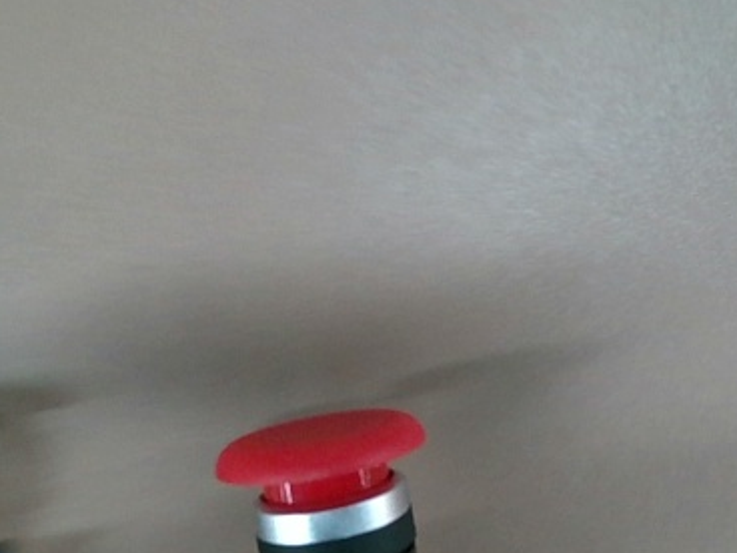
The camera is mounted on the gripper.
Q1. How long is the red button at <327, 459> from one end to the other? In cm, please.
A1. 4 cm

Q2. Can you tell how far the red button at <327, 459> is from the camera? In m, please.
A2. 0.14 m

